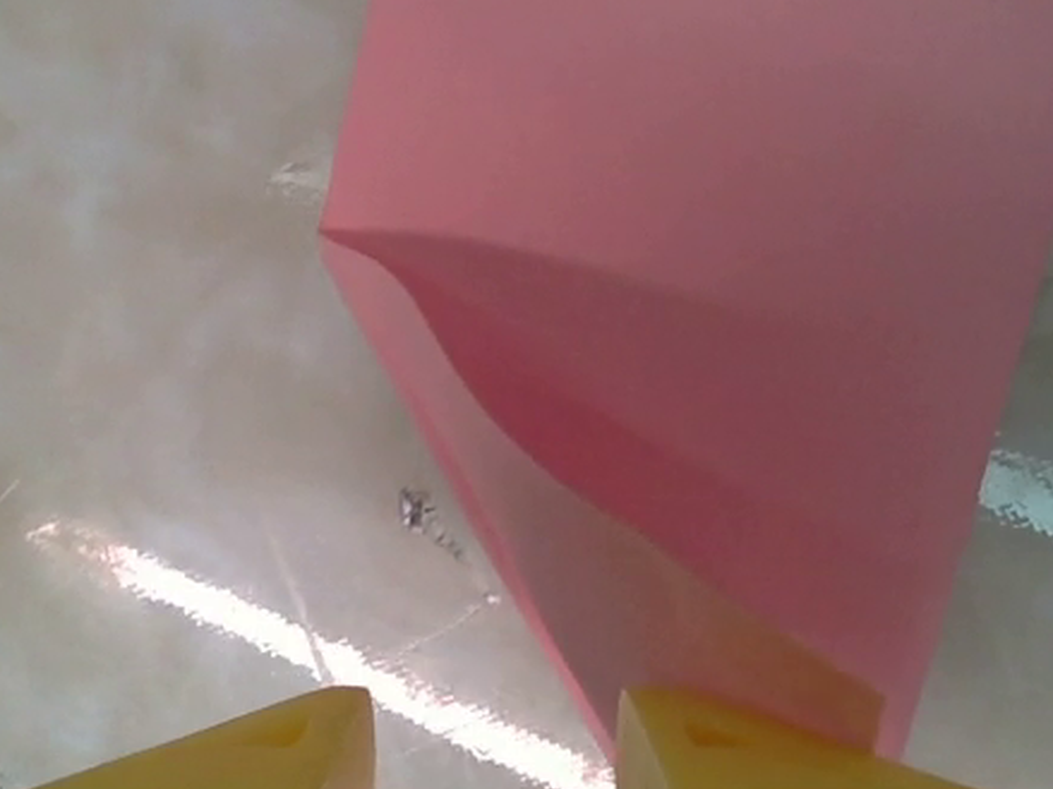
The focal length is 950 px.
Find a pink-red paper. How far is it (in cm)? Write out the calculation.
Location: (727, 70)
Opposite edges: (344, 128), (1032, 295)
Apparent span = sqrt((1032 - 344)**2 + (295 - 128)**2) = 708 px
Real span ~ 9.9 cm
Depth = focal length * real span / apparent span = 950 * 9.9 / 708 = 13.3 cm
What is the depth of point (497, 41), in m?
0.132
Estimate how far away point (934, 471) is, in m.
0.130
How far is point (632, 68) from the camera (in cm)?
13.0
